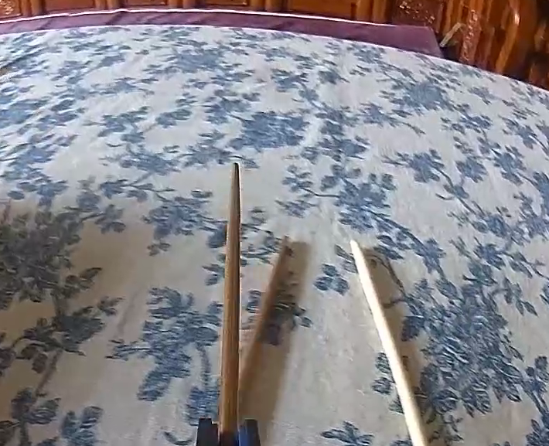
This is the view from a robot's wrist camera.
Q: What's the distance to the surface at (293, 351) from the camera position?
[1] 196 millimetres [2] 94 millimetres
A: [1]
Q: Estimate, in the real 3D scene, the distance from the surface at (293, 351) to the surface at (268, 269).
[1] 35 millimetres [2] 51 millimetres
A: [2]
Q: Roughly how far is the surface at (547, 393) from the surface at (383, 5) in the actual scene?
[1] 532 millimetres [2] 257 millimetres [3] 1103 millimetres [4] 2286 millimetres
A: [3]
Q: State how much farther from the camera the surface at (383, 5) is than the surface at (547, 393).
[1] 897 millimetres [2] 1612 millimetres [3] 278 millimetres [4] 500 millimetres
A: [1]
Q: hey which is further back, the surface at (284, 432) or the surface at (397, 212)
[1] the surface at (397, 212) [2] the surface at (284, 432)
A: [1]
Q: is the camera less than 100 millimetres away from the surface at (187, 250)
[1] No [2] Yes
A: [1]
